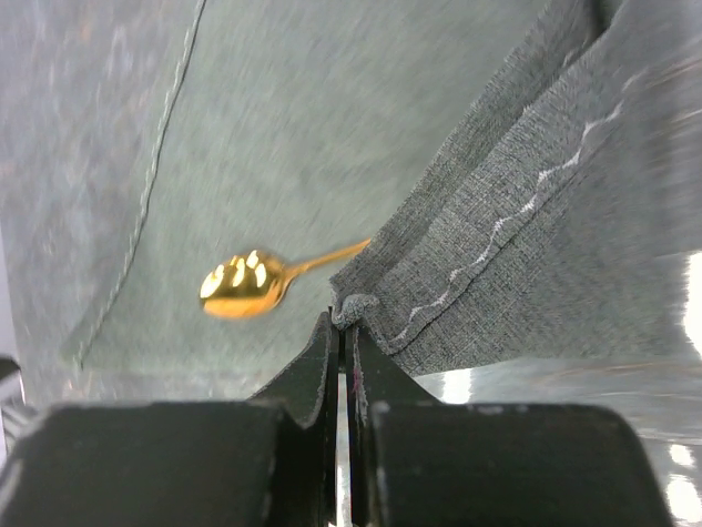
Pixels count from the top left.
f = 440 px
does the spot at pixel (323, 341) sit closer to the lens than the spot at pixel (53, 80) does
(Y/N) Y
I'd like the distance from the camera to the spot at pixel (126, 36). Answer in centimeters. 36.5 centimeters
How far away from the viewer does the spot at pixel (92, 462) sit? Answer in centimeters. 3.1 centimeters
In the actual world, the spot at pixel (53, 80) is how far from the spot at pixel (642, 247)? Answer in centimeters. 53.3 centimeters
